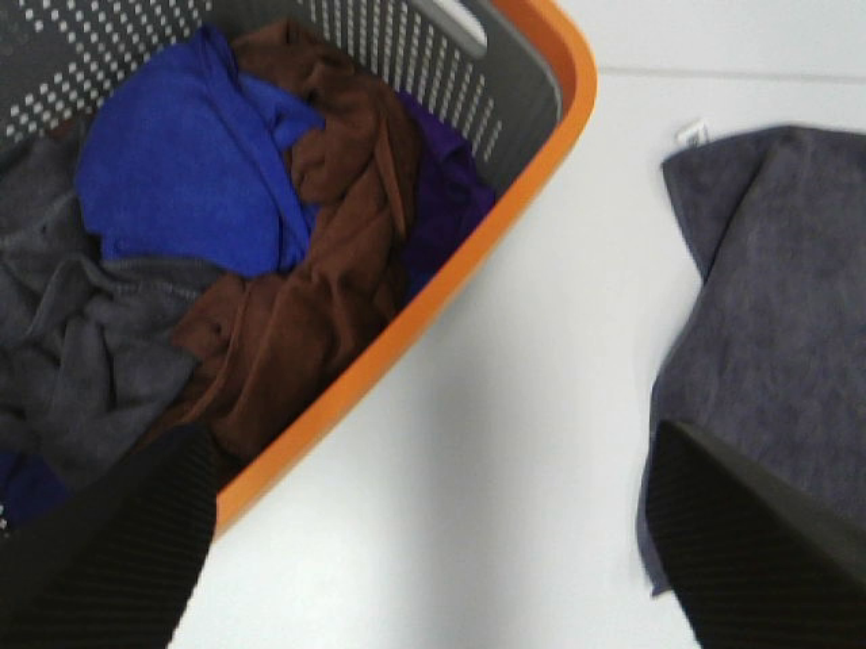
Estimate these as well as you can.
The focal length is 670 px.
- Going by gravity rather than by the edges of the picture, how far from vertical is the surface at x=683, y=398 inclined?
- 81 deg.
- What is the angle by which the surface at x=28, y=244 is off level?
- 13 deg.
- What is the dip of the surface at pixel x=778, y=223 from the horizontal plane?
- 13 deg.
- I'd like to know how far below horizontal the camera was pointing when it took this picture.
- 77 deg.
